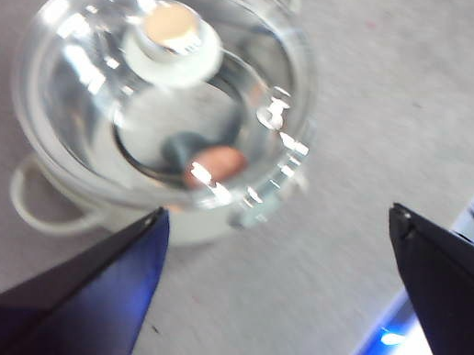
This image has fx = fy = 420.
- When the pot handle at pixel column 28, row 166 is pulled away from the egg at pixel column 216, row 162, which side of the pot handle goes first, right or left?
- left
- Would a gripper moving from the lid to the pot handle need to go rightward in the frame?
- no
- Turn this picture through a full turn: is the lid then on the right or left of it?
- left
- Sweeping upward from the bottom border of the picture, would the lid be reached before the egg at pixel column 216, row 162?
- no
